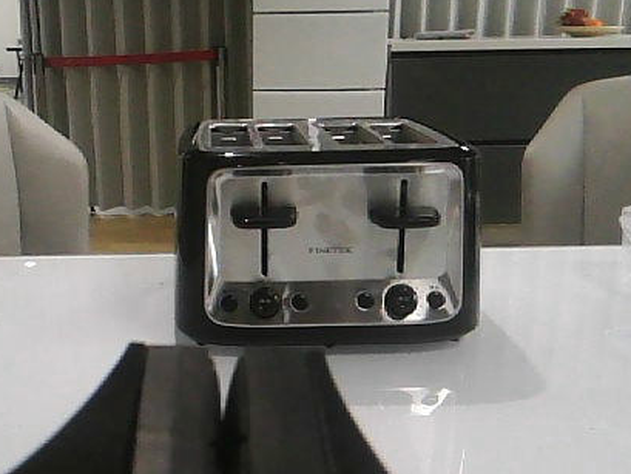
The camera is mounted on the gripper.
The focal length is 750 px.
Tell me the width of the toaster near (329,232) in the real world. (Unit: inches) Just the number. 9.8
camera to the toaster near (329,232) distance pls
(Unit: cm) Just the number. 63.0
